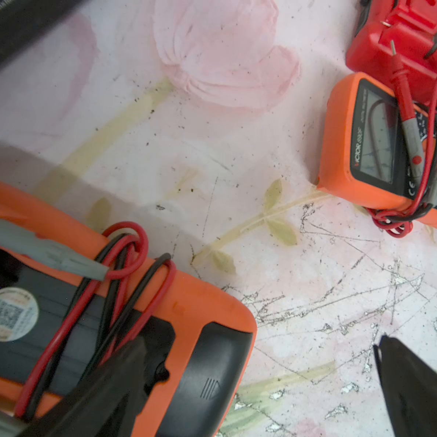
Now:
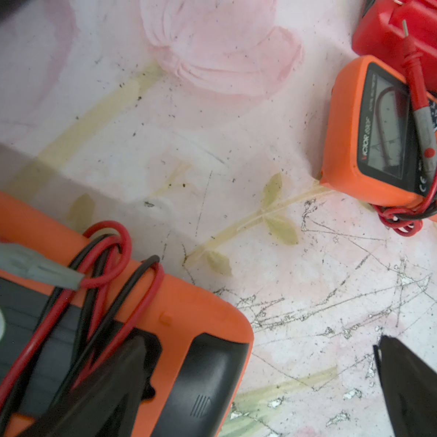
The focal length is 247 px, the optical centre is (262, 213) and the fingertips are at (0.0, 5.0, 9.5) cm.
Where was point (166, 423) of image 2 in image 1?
[178, 404]
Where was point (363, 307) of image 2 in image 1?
[359, 305]
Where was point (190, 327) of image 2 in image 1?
[201, 316]
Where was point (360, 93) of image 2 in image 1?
[352, 106]
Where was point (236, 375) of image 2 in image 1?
[241, 362]
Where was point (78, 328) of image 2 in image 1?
[102, 316]
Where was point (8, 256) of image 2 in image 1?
[45, 250]
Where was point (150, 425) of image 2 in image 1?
[164, 404]
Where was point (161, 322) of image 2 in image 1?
[175, 311]
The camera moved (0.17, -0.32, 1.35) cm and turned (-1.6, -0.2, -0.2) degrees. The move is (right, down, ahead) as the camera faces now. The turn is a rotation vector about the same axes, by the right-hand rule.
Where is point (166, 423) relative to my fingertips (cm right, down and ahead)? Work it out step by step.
Match in image 1: (178, 404)
Lens distortion: small
Without the rotation = (178, 404) rotated by (1.6, 0.2, 0.2) degrees = (180, 393)
Parallax in y = 393 - 423 = -30 px
Pixels from centre = 393 - 213 = 180 px
Depth = (focal length * move down - pixels from centre * move ahead) / parallax = (247 * (-0.32) - 180 * 1.35) / (-30) = (-79.04 - 243) / (-30) = -322.04 / (-30) = 10.7 cm
Right of the camera ~ -4.2 cm
Down from the camera ~ 8.5 cm
Offset = (right, down, depth) - fingertips = (-4.2, 8.5, 10.7) - (0.0, 5.0, 9.5) = (-4.2, 3.5, 1.2) cm
If I closed now, would that point be between the fingertips? no
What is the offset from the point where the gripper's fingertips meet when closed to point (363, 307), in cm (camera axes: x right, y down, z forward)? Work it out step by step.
Match in image 1: (359, 305)
Lens distortion: small
Without the rotation = (359, 305) rotated by (1.6, 0.2, 0.2) degrees = (359, 298)
Parallax in y = 298 - 307 = -9 px, too small to triangulate
Estimated depth ~ 20.0 cm
Right of the camera ~ 8.1 cm
Down from the camera ~ 7.1 cm
Offset = (right, down, depth) - fingertips = (8.1, 7.1, 20.0) - (0.0, 5.0, 9.5) = (8.1, 2.1, 10.5) cm
If I closed now, would that point be between the fingertips? no
